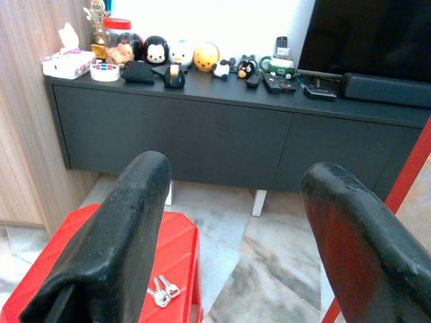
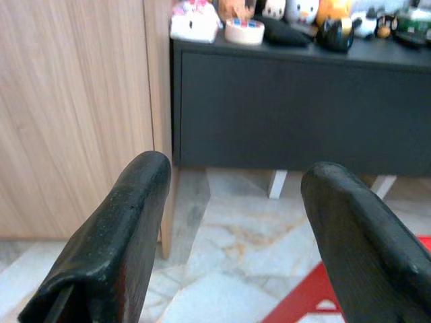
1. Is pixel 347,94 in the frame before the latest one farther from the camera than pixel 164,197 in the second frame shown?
Yes
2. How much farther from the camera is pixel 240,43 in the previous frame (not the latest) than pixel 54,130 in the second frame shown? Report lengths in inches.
25.0 in
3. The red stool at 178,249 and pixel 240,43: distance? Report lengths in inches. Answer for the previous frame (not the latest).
36.0 in
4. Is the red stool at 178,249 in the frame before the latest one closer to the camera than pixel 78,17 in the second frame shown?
No
